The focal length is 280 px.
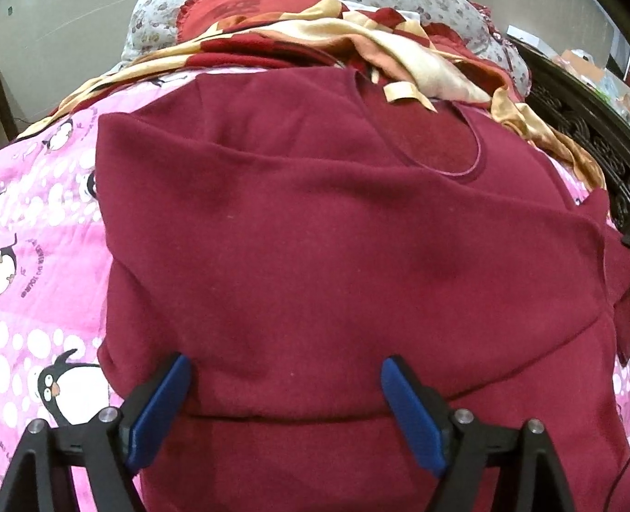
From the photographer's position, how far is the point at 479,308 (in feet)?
0.42

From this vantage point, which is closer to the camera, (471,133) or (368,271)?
(368,271)

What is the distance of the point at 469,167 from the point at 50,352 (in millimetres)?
283

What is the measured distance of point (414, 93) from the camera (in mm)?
188

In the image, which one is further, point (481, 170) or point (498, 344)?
point (481, 170)

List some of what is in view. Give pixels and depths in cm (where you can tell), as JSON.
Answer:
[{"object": "pink penguin quilt", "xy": [22, 266]}, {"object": "maroon long-sleeved shirt", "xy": [342, 244], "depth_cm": 13.4}]

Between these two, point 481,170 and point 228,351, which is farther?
point 481,170

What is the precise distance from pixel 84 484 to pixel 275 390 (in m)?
0.11

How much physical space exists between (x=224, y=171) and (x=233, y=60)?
15.3 cm

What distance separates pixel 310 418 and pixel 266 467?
28 mm

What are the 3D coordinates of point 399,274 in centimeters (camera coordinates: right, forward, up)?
(4.1, 13.0, -0.8)

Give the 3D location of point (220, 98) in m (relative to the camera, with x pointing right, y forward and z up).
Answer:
(-0.056, 0.149, 0.100)

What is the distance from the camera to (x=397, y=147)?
16.4 cm

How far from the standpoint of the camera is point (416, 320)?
12.1 centimetres

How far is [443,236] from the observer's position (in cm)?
14.0

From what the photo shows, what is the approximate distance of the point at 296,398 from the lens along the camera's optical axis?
98 millimetres

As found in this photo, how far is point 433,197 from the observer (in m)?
0.15

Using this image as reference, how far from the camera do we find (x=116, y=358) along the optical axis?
9.2 cm
